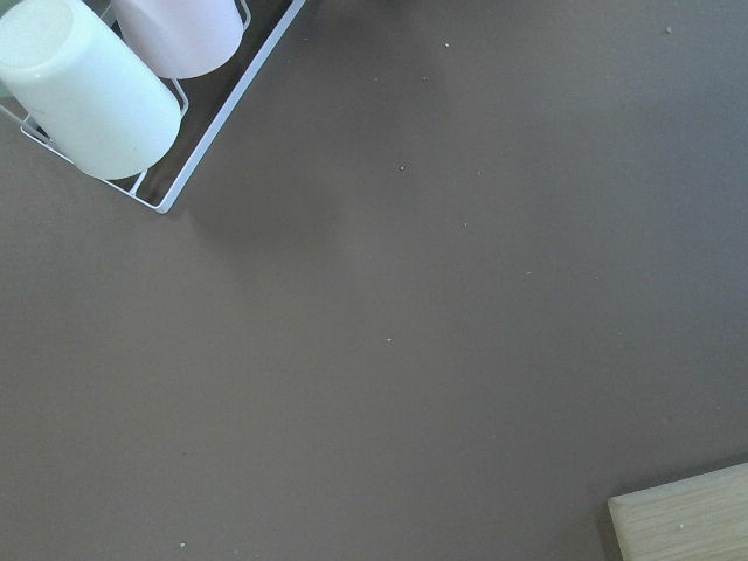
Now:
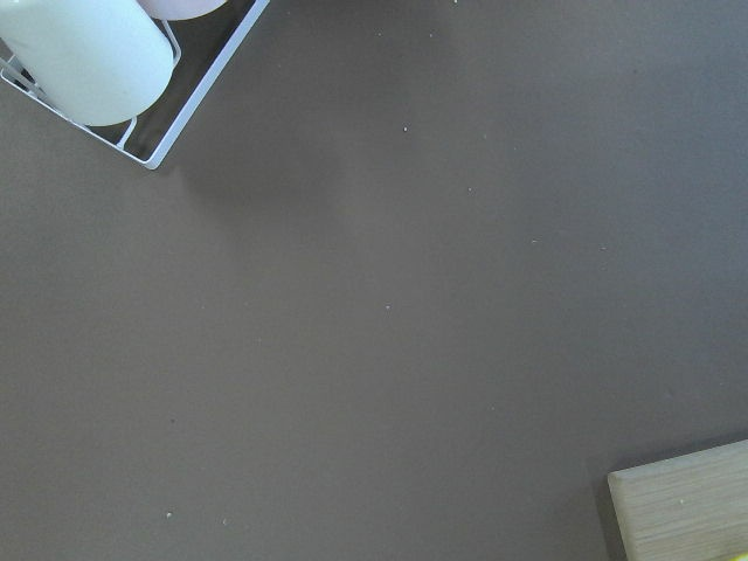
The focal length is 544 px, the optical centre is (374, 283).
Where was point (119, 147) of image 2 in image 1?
[132, 194]
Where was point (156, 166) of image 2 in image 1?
[166, 210]
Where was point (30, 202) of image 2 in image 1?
[49, 247]
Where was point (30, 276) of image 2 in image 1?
[50, 317]
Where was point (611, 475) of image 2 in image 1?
[612, 500]
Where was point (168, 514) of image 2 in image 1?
[182, 545]
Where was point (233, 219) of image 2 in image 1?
[239, 258]
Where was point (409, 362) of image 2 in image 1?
[411, 393]
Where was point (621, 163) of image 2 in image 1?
[611, 194]
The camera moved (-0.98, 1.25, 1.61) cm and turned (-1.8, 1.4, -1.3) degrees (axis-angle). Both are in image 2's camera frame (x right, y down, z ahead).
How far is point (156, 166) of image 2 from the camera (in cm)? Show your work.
In image 1: (166, 210)
Lens distortion: small
Corrected for the turn = (166, 210) rotated by (1.8, -1.4, 1.3) degrees = (151, 187)
Shift in y = 187 − 166 = 21 px
Pixels from centre = 187 − 283 = -96 px
Depth = (focal length × move down − pixels from centre × move ahead) / shift = (544 × 1.25 − (-96) × 1.61) / 21 = (680 − (-154.56)) / 21 = 834.56 / 21 = 39.7 cm
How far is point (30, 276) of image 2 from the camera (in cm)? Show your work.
In image 1: (50, 317)
Lens distortion: small
Corrected for the turn = (50, 317) rotated by (1.8, -1.4, 1.3) degrees = (32, 293)
Shift in y = 293 − 276 = 17 px
Pixels from centre = 293 − 283 = 10 px
Depth = (focal length × move down − pixels from centre × move ahead) / shift = (544 × 1.25 − 10 × 1.61) / 17 = (680 − 16.1) / 17 = 663.9 / 17 = 39.1 cm
